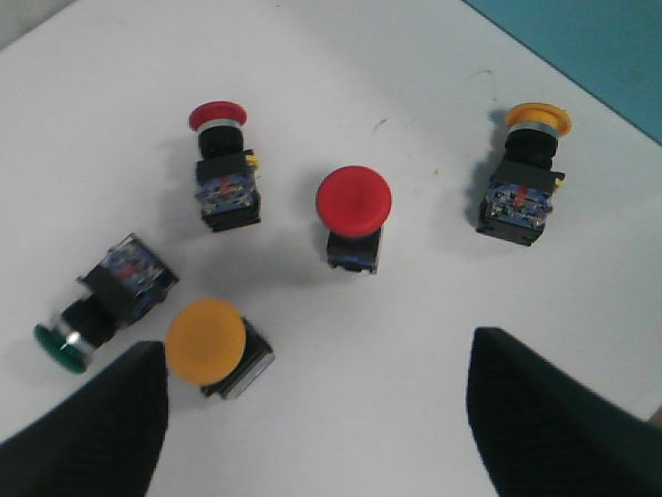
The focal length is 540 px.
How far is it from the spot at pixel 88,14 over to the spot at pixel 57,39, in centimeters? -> ~3.0cm
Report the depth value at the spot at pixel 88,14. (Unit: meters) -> ~0.419m
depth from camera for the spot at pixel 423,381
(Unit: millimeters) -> ~310mm
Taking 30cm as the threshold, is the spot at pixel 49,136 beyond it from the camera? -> yep
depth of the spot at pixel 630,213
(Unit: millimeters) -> ~331mm
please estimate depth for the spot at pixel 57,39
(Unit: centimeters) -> ~41.3cm
